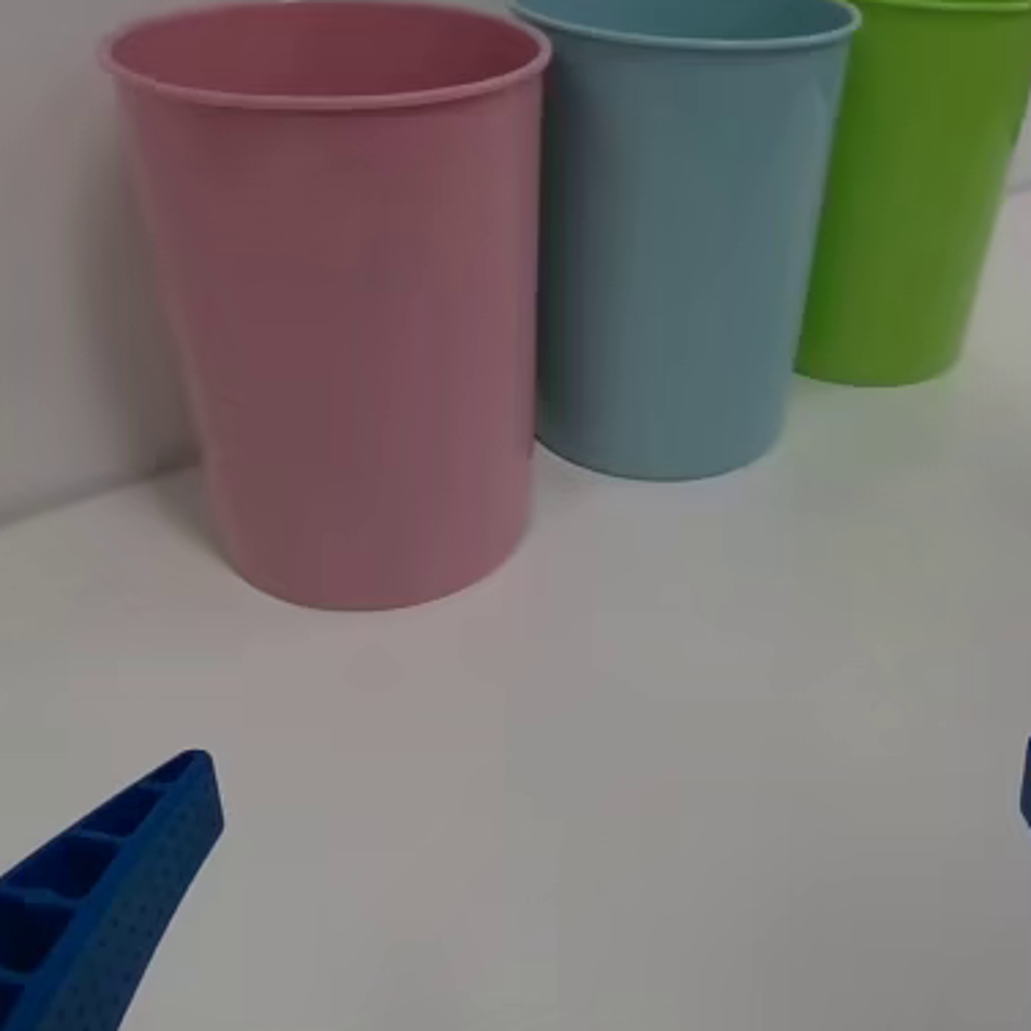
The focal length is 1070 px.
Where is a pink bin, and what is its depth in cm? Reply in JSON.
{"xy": [336, 290], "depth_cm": 38.6}
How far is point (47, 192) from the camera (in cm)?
45.3
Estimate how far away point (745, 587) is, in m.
0.498
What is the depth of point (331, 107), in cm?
34.4
